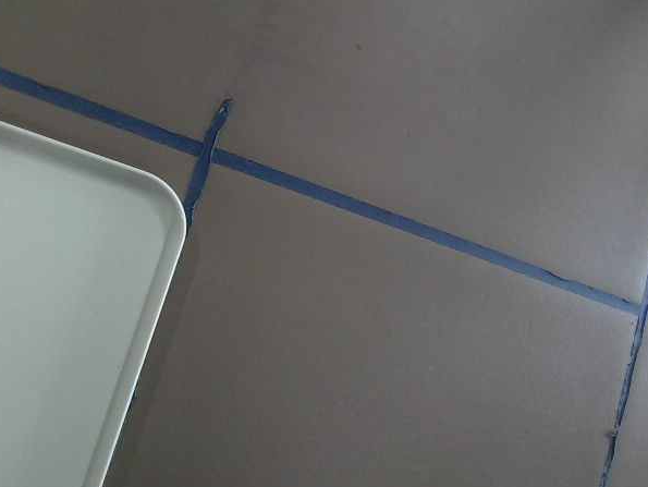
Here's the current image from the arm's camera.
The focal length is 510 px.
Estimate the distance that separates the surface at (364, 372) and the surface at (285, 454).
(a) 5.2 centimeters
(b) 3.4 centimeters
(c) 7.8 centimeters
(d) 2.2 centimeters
(c) 7.8 centimeters
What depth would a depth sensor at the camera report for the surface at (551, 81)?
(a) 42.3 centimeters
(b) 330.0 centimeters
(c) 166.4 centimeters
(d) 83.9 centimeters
(a) 42.3 centimeters
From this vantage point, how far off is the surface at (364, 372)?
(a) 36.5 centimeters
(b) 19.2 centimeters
(a) 36.5 centimeters
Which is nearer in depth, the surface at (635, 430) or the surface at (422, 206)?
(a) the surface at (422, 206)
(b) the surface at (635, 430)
(a) the surface at (422, 206)
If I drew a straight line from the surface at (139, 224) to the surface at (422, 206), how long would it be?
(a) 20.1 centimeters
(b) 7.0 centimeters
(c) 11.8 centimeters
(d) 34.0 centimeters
(a) 20.1 centimeters
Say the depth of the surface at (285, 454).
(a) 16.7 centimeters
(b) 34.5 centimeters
(b) 34.5 centimeters
